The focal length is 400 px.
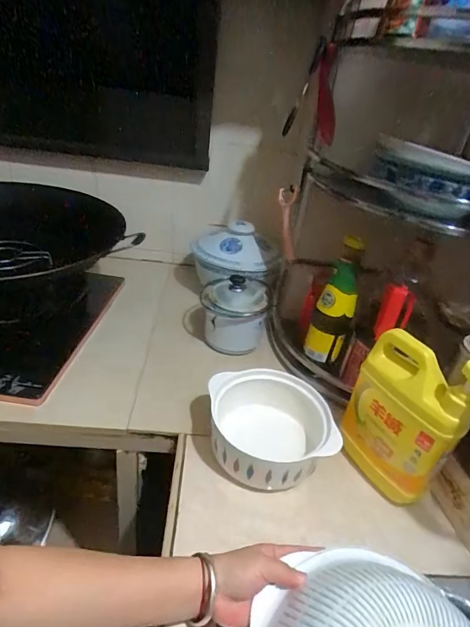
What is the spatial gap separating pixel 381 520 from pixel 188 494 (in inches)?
10.35

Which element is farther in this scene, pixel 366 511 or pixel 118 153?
pixel 118 153

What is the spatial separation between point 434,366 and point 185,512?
37.1cm

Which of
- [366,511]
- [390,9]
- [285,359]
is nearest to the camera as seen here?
[390,9]

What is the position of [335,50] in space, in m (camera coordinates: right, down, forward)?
(0.138, -0.359, 0.546)

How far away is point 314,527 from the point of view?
0.525 meters

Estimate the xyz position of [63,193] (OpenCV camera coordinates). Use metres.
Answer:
(-0.412, -0.289, 0.963)

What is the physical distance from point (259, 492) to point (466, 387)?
0.300 meters

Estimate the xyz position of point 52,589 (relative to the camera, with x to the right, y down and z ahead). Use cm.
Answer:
(-15.7, 23.7, 34.4)

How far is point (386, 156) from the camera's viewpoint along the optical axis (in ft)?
1.921

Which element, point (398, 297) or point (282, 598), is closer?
point (282, 598)

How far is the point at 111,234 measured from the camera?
34.09 inches

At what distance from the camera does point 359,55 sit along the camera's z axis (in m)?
0.545

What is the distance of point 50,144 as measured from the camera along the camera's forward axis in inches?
38.98

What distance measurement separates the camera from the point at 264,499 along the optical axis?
550 millimetres

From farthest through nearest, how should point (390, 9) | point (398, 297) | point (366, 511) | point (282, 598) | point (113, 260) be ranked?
point (113, 260) > point (398, 297) > point (366, 511) > point (390, 9) > point (282, 598)

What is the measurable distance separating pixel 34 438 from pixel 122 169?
26.96 inches

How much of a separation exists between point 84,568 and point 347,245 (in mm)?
562

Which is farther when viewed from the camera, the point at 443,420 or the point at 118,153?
the point at 118,153

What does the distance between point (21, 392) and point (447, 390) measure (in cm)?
62.6

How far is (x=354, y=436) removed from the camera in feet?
2.003

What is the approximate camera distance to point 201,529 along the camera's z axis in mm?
514

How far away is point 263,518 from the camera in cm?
52.6
